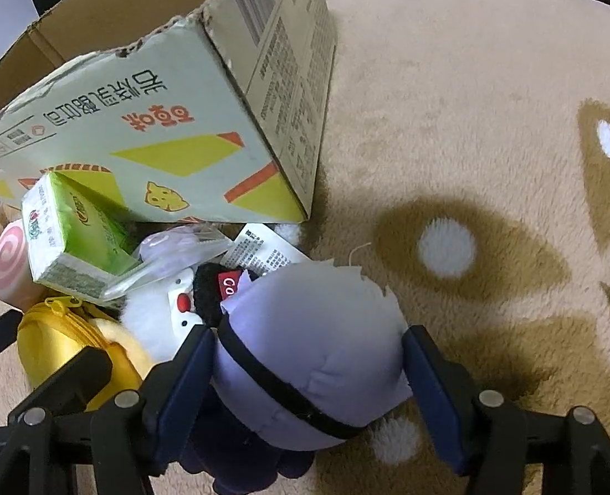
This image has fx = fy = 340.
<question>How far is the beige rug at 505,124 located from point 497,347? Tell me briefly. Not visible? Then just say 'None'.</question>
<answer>My estimate is 11.5 cm.</answer>
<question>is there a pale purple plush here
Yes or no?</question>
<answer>yes</answer>
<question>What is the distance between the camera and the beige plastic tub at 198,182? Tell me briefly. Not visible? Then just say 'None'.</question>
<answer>None</answer>
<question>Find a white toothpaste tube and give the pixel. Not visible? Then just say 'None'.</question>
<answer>None</answer>
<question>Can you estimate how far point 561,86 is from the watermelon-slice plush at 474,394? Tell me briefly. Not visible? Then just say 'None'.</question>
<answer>None</answer>
